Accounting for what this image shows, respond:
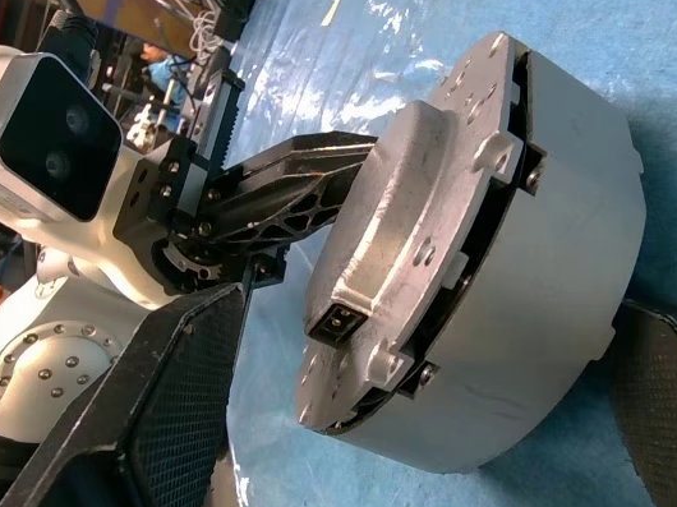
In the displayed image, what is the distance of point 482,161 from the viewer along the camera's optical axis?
0.246 ft

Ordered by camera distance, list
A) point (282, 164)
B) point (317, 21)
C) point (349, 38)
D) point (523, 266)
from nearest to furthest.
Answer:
point (523, 266) → point (282, 164) → point (349, 38) → point (317, 21)

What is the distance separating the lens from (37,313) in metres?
0.21

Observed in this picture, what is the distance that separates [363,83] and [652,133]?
0.612ft

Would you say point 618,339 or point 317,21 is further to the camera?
point 317,21

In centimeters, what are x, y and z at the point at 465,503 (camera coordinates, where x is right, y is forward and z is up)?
(3.1, 12.0, -6.0)

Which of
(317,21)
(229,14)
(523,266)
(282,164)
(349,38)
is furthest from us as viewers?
(229,14)

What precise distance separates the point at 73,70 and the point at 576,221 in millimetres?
163

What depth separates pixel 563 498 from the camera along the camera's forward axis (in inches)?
3.82

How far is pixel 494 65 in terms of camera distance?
0.09 m

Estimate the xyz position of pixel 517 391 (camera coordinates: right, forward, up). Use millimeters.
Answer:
(29, 80, -22)

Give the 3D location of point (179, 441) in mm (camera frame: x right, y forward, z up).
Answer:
(-22, 71, -26)

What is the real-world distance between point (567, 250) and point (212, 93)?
16.1 cm

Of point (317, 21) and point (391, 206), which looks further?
point (317, 21)

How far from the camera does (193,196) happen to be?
0.17m

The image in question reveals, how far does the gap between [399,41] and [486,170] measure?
19.1 cm

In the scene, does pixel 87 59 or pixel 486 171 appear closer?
pixel 486 171

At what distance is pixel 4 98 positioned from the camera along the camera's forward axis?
0.14m

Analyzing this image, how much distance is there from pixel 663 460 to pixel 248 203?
12.4 centimetres

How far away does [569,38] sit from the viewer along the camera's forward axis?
0.440 ft

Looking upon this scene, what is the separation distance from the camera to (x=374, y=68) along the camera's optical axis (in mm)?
260

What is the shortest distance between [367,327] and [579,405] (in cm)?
4.7

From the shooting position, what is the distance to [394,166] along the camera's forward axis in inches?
3.51
